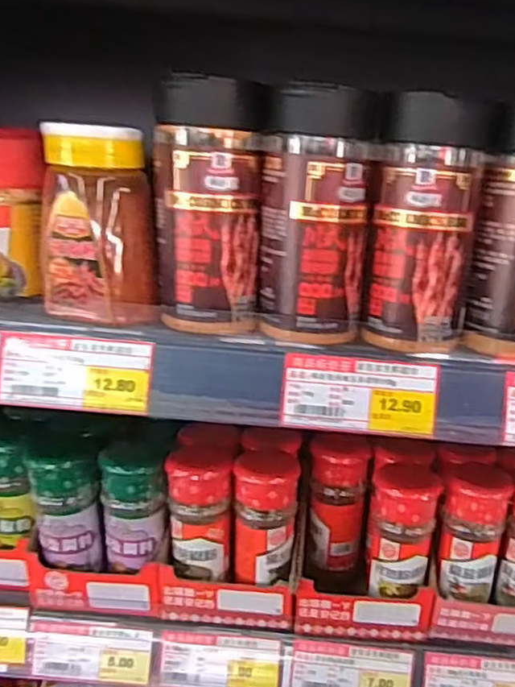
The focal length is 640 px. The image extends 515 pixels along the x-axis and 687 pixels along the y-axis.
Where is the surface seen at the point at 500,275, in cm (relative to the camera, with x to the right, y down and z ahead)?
(12.5, -3.4, 32.4)

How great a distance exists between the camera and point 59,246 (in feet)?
1.17

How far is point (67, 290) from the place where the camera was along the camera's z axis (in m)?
0.36

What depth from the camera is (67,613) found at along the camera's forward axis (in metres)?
0.42

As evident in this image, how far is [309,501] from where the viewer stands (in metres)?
0.44

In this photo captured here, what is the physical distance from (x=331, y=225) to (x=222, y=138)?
2.74 inches

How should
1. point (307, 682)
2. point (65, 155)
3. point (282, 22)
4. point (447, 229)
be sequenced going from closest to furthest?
point (447, 229), point (65, 155), point (307, 682), point (282, 22)

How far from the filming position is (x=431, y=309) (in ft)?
1.05

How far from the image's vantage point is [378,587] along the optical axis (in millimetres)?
392

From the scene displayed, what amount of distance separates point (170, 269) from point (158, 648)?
24.6 centimetres

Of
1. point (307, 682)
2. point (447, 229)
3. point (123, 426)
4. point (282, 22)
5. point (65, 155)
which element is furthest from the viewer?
point (282, 22)

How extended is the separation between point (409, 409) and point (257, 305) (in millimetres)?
99

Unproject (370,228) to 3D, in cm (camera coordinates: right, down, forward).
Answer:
(5.9, -5.7, 33.3)

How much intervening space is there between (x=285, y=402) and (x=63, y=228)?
0.14 m

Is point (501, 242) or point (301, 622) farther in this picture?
point (301, 622)

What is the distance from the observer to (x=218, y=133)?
0.34 meters

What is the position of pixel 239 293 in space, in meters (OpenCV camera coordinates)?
(-0.008, -0.025, 0.347)

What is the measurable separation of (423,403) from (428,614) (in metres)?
0.16

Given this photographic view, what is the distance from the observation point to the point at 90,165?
0.35m

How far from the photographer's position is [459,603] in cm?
38.3

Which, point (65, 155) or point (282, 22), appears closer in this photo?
point (65, 155)

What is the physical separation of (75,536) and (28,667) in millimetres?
96

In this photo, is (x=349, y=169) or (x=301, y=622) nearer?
(x=349, y=169)
